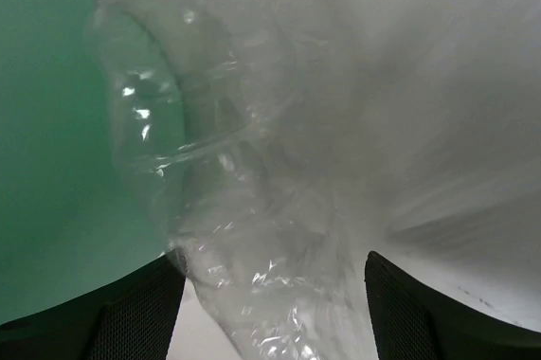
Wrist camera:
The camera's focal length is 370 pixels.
**Question:** In the left-right direction, how far is the bin near 44,121 from the fingers in cm? Tell me briefly.
**Answer:** Should be 7.0 centimetres left.

**Question:** Robot, how far forward along the approach axis is the bin near 44,121 from your fingertips in cm? Tell me briefly.
**Answer:** Approximately 1.2 centimetres.

